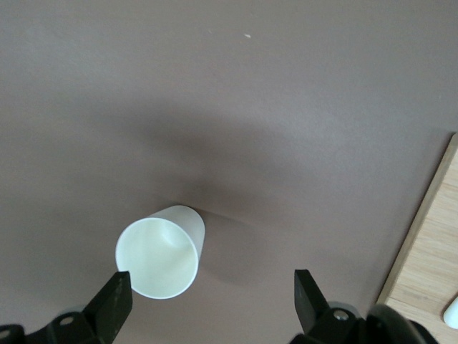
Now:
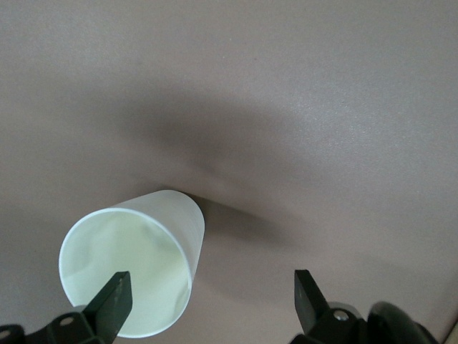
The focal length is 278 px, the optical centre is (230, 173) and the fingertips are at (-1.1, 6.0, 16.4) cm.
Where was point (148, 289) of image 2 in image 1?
[166, 272]
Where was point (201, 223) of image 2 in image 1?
[202, 228]
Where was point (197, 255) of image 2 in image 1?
[200, 250]
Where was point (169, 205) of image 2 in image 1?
[180, 214]
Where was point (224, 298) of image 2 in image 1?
[220, 280]
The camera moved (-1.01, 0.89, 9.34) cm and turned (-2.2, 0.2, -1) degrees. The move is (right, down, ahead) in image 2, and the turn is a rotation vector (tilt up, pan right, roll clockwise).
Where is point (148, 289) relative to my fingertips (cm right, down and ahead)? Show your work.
Same point in image 1: (166, 272)
Lens distortion: small
Without the rotation = (166, 272) rotated by (2.2, -0.2, 1) degrees = (164, 259)
Shift in y = 259 - 289 = -30 px
Pixels from centre = 259 - 173 = 86 px
Depth = (focal length * move down - pixels from centre * move ahead) / shift = (278 * 0.89 - 86 * 9.34) / (-30) = (247.42 - 803.24) / (-30) = -555.82 / (-30) = 18.5 cm
Right of the camera = (x - centre x) * depth / focal length = (148 - 230) * 18.5 / 278 = -5.5 cm
Down from the camera = (y - centre y) * depth / focal length = (289 - 173) * 18.5 / 278 = 7.7 cm
From the fingertips = (right, down, depth) - fingertips = (-5.5, 7.7, 18.5) - (-1.1, 6.0, 16.4) = (-4.4, 1.7, 2.1) cm
Between the fingers? no
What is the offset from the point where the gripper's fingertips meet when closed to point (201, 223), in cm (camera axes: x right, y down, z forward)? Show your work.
Same point in image 1: (202, 228)
Lens distortion: small
Without the rotation = (202, 228) rotated by (2.2, -0.2, 1) degrees = (200, 217)
Shift in y = 217 - 223 = -6 px, too small to triangulate
Estimated depth ≈ 20.6 cm
Right of the camera = (x - centre x) * depth / focal length = (201 - 230) * 20.6 / 278 = -2.1 cm
Down from the camera = (y - centre y) * depth / focal length = (223 - 173) * 20.6 / 278 = 3.7 cm
From the fingertips = (right, down, depth) - fingertips = (-2.1, 3.7, 20.6) - (-1.1, 6.0, 16.4) = (-1.0, -2.3, 4.2) cm
Between the fingers? no
